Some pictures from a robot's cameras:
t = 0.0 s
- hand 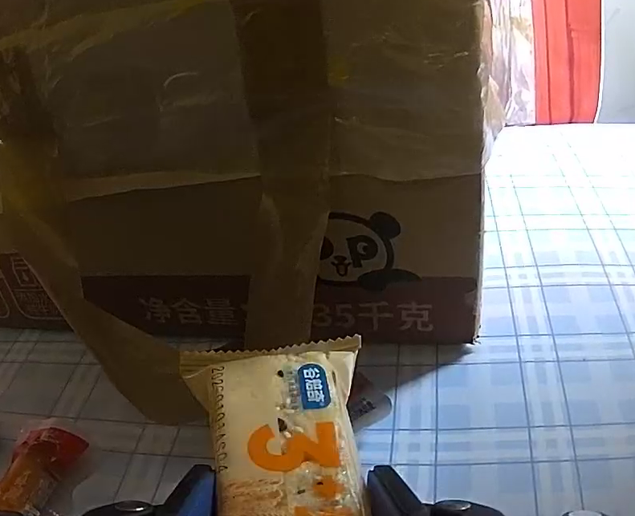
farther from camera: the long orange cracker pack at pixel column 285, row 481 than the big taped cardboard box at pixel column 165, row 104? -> No
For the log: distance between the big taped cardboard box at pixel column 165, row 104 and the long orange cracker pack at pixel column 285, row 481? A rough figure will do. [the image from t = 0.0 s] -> 137 mm
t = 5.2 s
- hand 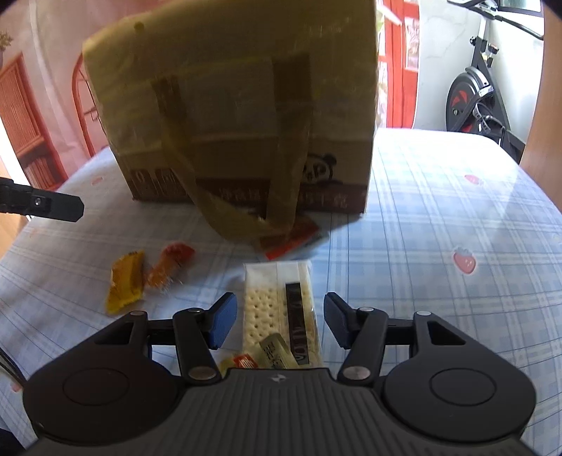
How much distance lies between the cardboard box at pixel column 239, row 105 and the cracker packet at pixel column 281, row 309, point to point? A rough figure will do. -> 158 mm
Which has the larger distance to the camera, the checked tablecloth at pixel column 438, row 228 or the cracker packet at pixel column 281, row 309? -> The checked tablecloth
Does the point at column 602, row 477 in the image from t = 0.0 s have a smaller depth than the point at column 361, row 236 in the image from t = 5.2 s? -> Yes
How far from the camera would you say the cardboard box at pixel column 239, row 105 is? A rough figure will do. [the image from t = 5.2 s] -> 192 mm
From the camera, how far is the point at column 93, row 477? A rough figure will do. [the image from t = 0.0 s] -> 215 mm
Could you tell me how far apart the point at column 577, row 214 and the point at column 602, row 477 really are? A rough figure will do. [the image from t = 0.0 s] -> 180 mm
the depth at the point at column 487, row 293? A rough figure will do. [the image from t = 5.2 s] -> 161 mm
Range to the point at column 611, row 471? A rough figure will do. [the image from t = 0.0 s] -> 182 mm
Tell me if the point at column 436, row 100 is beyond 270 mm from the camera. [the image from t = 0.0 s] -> No
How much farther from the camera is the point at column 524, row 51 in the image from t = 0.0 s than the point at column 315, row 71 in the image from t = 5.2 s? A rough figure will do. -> 451 mm
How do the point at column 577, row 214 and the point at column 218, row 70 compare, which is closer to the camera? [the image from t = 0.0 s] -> The point at column 218, row 70
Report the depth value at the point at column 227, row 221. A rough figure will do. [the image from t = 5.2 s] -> 210 mm
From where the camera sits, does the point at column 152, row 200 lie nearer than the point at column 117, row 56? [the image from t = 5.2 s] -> No
